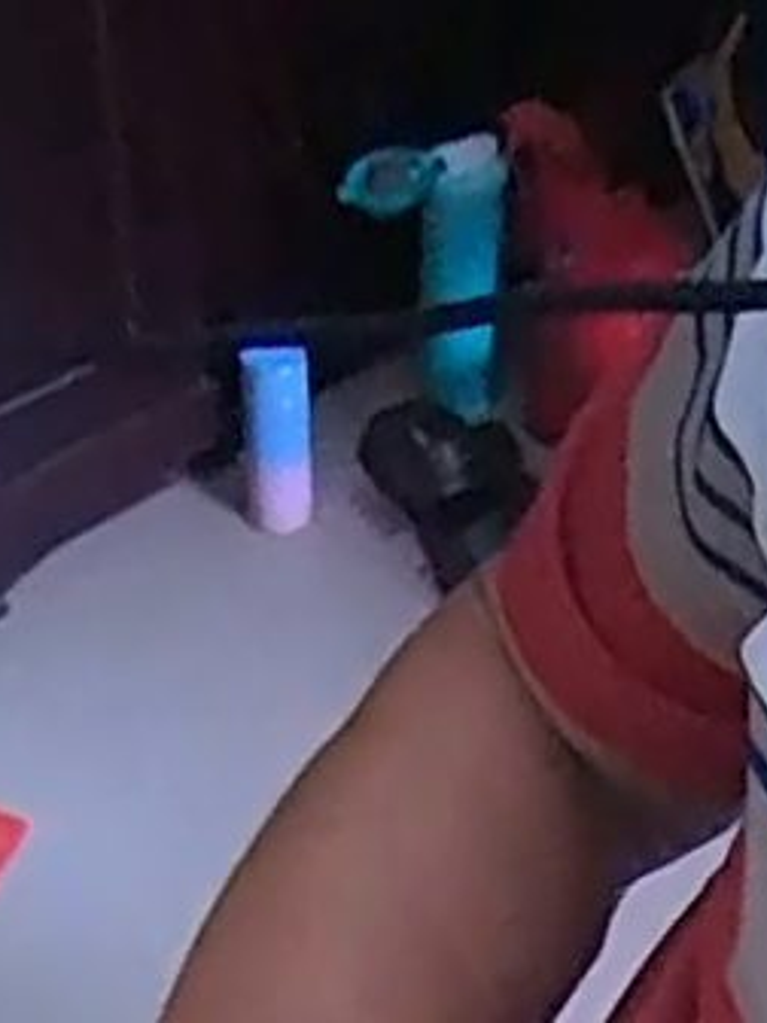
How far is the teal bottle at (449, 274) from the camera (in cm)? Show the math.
Endpoints: (363, 155), (487, 418)
Physical size: about 21.9 cm
Size in pixels = sqrt((487 - 363)^2 + (418 - 155)^2) = 291 px
Focal length: about 1850 px
Depth = focal length * physical size / size in pixels = 1850 * 21.9 / 291 = 139.2 cm
